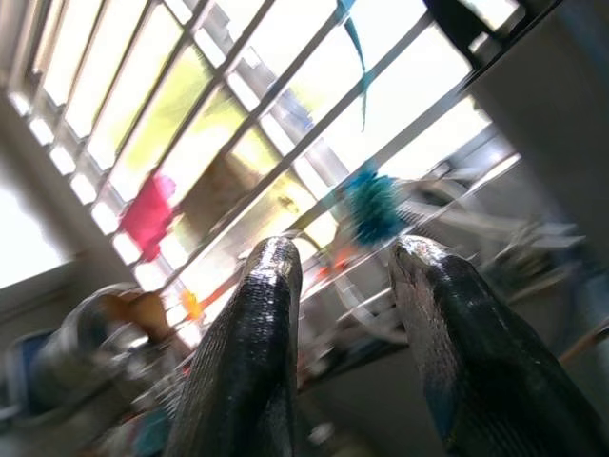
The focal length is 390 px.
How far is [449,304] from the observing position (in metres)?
0.07

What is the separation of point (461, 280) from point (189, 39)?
31.88 inches

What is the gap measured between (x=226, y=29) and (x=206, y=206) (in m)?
0.35

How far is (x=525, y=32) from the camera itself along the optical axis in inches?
8.89

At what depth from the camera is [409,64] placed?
21.55 inches

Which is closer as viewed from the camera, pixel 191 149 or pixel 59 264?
pixel 191 149

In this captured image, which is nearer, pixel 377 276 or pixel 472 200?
pixel 472 200

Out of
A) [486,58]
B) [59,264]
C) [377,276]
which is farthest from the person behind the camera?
[59,264]

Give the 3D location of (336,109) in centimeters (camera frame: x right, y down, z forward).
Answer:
(5.4, -18.3, 62.2)

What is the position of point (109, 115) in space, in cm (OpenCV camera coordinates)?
(-49.7, -26.9, 96.9)

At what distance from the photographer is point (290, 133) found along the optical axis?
692 mm

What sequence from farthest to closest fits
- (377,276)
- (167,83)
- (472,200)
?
1. (167,83)
2. (377,276)
3. (472,200)

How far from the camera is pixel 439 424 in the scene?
71mm

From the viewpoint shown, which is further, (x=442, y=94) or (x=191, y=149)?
(x=191, y=149)

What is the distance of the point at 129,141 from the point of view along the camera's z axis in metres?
0.93

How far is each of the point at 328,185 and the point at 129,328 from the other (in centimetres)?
53.8

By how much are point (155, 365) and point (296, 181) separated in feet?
1.63

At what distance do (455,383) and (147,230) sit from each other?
0.98 meters

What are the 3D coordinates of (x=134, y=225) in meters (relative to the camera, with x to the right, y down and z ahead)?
(-0.434, 0.012, 0.971)

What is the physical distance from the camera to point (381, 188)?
1.369ft

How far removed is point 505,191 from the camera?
0.50 m

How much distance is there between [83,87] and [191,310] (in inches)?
25.67

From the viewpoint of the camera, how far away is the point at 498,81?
247mm
